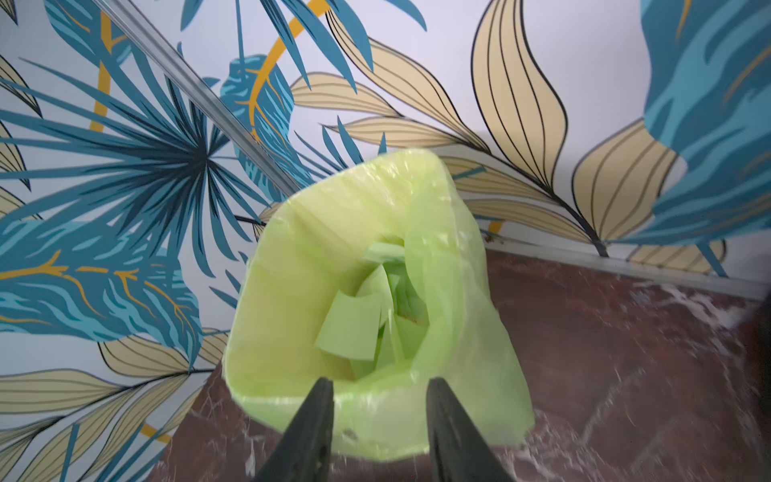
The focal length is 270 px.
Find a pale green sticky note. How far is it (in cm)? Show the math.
Location: (346, 338)
Edge pixels: (324, 321), (378, 329)
Size in pixels = √((378 - 324)² + (329 - 321)²) = 55 px
True size ≈ 6.9 cm
Distance from the camera = focal length × true size / size in pixels = 270 × 6.9 / 55 = 33.9 cm
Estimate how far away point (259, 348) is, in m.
0.251
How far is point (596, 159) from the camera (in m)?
0.294
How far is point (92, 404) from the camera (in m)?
0.500
